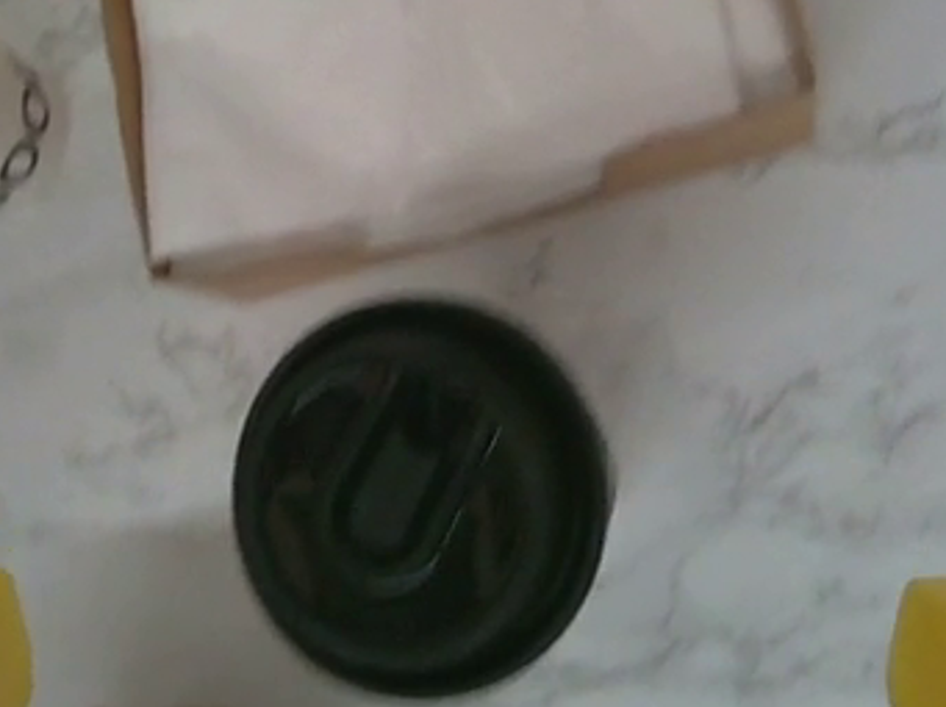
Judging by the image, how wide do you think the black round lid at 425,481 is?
9 cm

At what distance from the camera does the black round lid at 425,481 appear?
23 cm

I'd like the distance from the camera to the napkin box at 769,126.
31 cm

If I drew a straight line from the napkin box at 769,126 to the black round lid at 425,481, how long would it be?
15 cm

